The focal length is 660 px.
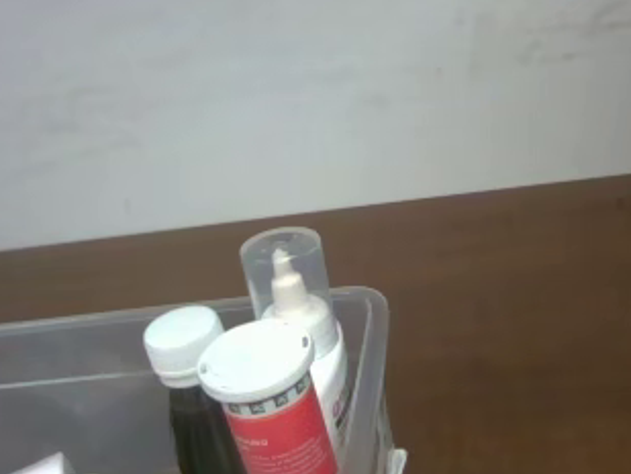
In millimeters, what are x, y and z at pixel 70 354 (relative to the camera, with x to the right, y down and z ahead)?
(-117, 58, 339)

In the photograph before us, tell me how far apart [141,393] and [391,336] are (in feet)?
0.534

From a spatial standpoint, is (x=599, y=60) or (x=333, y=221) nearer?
(x=599, y=60)

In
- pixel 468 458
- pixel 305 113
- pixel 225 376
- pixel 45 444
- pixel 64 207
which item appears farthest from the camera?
pixel 64 207

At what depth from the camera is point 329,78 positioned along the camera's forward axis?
1.943ft

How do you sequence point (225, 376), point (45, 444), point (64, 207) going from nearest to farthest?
point (225, 376)
point (45, 444)
point (64, 207)

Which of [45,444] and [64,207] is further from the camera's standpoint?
[64,207]

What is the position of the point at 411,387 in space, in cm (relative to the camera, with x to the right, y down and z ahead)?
(5.6, 8.7, 38.0)

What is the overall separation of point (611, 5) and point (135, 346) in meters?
0.447

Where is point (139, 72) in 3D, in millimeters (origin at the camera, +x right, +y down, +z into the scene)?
(-153, -146, 626)

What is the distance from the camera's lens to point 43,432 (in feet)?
1.194

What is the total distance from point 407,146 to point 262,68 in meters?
0.144

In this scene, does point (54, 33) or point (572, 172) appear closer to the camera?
point (572, 172)

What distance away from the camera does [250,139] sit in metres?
0.632

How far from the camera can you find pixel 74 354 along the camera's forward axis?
0.338 meters

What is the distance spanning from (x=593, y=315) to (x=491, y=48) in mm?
261

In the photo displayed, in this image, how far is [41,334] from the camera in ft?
1.106

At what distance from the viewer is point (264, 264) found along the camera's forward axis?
9.79 inches

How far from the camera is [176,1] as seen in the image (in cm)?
59.2

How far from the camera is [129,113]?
2.118 ft

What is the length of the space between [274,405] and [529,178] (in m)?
0.464

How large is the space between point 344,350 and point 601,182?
0.395 metres

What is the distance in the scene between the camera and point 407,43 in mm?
565
